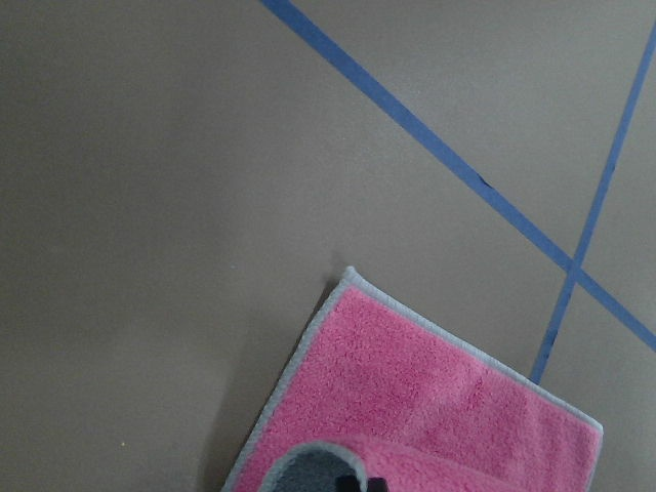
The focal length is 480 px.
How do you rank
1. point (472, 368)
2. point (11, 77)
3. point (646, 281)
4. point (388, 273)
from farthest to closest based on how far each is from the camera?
1. point (646, 281)
2. point (472, 368)
3. point (388, 273)
4. point (11, 77)

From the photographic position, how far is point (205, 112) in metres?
0.201

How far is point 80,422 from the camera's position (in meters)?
0.180

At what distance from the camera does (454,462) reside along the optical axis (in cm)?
23.7

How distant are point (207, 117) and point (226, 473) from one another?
15.3cm

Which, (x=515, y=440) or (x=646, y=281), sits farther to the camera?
(x=646, y=281)

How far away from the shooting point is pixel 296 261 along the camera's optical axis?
22.1 cm

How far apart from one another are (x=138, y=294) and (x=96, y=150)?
0.058 metres

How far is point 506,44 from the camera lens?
0.285m

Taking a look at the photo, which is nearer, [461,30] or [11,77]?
[11,77]

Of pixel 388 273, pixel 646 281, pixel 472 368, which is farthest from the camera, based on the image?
pixel 646 281

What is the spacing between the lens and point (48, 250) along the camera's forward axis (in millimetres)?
174

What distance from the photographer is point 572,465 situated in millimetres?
307

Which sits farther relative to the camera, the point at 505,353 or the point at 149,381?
the point at 505,353

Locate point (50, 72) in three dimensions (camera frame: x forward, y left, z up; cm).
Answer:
(17.4, 10.2, 6.5)

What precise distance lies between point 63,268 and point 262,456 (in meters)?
0.115

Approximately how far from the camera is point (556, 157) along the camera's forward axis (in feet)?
1.002

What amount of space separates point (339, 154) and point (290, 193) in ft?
0.108

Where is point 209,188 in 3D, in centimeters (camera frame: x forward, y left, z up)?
(20.2, 5.0, 2.5)

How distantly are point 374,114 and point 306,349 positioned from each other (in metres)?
0.121

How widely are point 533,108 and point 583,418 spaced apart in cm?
20.4

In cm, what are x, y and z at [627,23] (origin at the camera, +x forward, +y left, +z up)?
(34.3, -21.8, 16.3)

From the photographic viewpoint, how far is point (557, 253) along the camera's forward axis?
1.002ft
